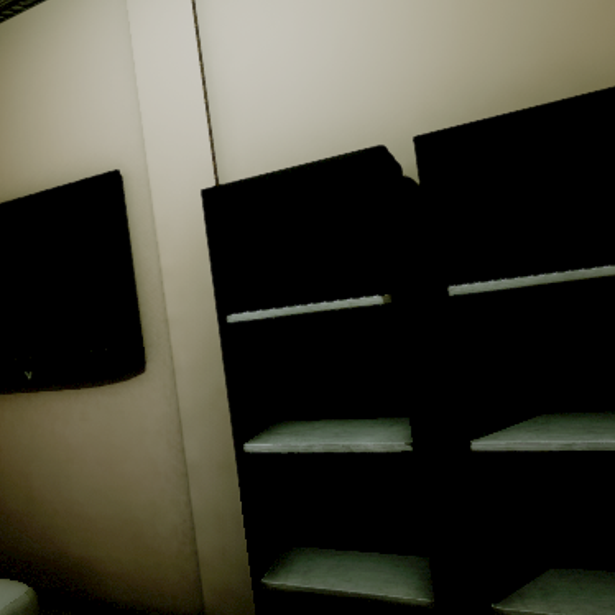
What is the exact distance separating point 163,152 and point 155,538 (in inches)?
63.5

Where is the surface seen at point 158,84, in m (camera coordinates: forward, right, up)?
(2.04, -0.61, 0.90)

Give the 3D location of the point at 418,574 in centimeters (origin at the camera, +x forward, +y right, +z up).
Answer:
(161, 31, -78)

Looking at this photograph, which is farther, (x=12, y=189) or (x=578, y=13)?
(x=12, y=189)

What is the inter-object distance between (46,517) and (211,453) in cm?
101

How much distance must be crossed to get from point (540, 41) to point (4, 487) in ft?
9.46

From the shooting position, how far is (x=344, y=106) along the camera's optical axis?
1.85 metres

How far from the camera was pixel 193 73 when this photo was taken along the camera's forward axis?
6.53ft

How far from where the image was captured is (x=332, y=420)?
184 centimetres

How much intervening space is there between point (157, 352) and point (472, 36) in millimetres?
1601

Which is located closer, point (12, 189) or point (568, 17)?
point (568, 17)

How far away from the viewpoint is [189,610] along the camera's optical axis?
2152 mm

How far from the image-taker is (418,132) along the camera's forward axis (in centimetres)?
178

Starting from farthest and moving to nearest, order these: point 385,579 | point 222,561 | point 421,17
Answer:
point 222,561, point 421,17, point 385,579

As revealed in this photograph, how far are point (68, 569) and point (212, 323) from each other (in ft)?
4.65

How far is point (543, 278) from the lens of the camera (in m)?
1.35

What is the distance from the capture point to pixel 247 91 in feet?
6.41

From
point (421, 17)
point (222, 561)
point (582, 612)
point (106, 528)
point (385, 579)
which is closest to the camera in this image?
point (582, 612)

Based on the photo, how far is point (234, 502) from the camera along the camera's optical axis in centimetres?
203

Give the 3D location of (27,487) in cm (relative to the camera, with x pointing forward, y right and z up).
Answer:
(241, -136, -87)

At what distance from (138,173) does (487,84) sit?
1333mm

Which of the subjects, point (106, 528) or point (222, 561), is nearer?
point (222, 561)

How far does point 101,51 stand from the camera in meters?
2.15
